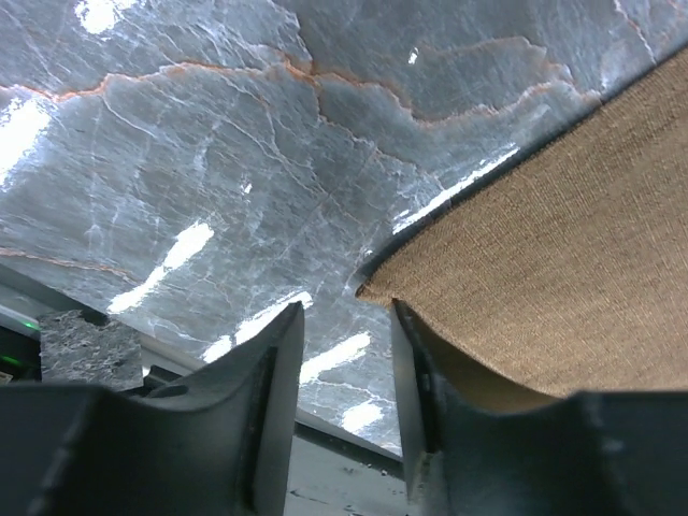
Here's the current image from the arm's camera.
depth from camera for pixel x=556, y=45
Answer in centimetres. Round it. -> 10 centimetres.
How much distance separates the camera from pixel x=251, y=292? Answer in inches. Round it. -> 6 inches.
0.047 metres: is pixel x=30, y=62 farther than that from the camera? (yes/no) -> Yes.
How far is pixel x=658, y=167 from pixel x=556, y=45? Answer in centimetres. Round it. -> 6 centimetres.
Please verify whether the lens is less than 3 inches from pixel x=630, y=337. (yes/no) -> No.
